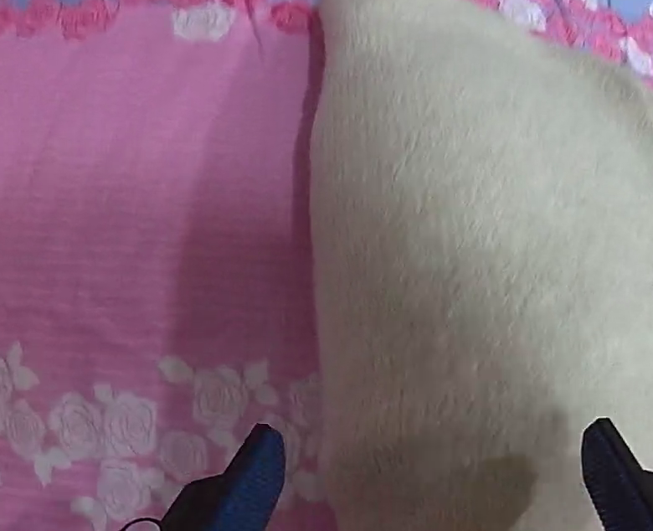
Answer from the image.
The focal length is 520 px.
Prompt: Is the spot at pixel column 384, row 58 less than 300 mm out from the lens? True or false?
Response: True

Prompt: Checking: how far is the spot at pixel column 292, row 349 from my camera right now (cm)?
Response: 19.8 cm

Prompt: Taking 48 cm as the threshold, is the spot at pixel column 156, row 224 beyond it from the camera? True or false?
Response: False

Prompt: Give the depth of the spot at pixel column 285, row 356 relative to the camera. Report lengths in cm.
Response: 19.7 cm

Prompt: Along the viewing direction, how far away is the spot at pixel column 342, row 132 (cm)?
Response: 18.7 cm

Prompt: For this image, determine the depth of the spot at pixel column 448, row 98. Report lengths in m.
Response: 0.182 m

